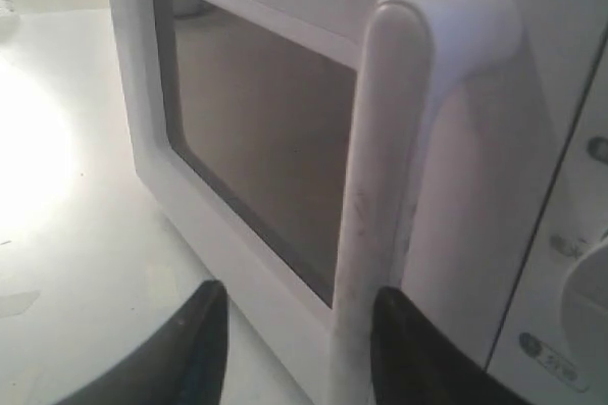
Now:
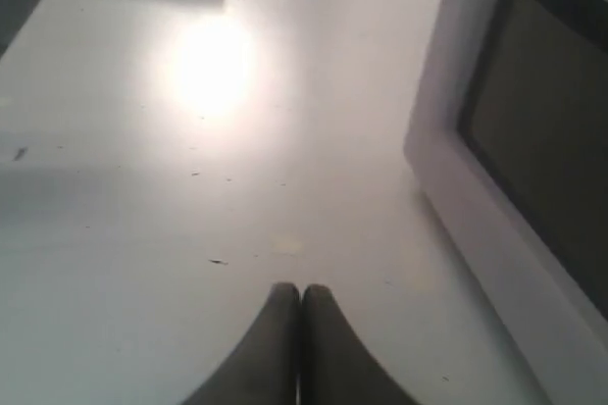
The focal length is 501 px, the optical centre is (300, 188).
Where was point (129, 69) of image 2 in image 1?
out of view
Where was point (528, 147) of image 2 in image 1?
[217, 143]
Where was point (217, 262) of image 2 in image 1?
out of view
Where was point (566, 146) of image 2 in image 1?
[235, 133]
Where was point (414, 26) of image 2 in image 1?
hidden
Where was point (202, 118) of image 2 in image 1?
out of view
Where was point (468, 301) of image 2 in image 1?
hidden
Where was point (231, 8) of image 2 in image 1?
out of view
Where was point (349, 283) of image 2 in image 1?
[88, 322]
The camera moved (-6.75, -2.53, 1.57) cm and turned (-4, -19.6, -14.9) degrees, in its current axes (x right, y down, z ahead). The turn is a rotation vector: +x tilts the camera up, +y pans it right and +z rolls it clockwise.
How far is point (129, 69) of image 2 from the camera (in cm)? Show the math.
In image 1: out of view, so can't triangulate
Depth by eye: about 60.6 cm
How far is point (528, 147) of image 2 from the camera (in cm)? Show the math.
In image 1: (217, 143)
Lens distortion: small
With the camera's turn undone = (217, 143) rotated by (4, 19.6, 14.9) degrees = (408, 109)
Shift in x = 408 - 528 = -120 px
Pixels from centre = 408 - 300 = 108 px
Depth = (focal length * move right - pixels from centre * move ahead) / shift = (501 * (-6.75) - 108 * 1.57) / (-120) = (-3381.75 - 169.56) / (-120) = -3551.31 / (-120) = 29.6 cm
